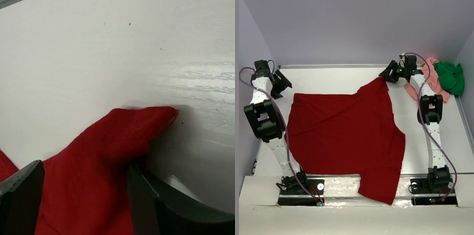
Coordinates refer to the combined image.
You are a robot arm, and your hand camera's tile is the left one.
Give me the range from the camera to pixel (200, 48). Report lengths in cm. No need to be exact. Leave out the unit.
13
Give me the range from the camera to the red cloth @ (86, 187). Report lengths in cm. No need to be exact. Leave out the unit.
18
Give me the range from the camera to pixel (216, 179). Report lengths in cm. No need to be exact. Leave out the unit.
13
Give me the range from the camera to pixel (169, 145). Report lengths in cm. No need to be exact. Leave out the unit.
15
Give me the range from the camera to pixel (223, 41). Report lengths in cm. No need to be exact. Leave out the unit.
12
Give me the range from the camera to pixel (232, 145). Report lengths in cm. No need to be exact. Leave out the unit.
12
